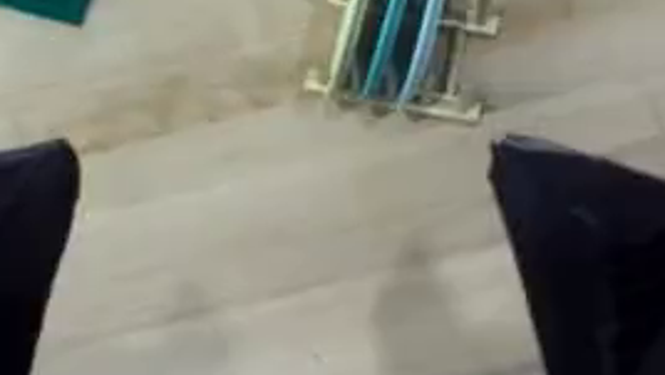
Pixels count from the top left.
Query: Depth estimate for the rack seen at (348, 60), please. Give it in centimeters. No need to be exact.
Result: Somewhere near 60 centimeters.
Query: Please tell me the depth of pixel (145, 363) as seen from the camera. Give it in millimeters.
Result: That's 642 millimeters.
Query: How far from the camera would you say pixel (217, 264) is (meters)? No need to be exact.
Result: Its depth is about 0.65 meters.
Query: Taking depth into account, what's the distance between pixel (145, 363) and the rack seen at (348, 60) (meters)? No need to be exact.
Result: 0.25 meters or so.
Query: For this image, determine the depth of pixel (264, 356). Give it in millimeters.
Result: The camera is 637 millimeters from pixel (264, 356).
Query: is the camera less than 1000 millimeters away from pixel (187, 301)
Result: yes
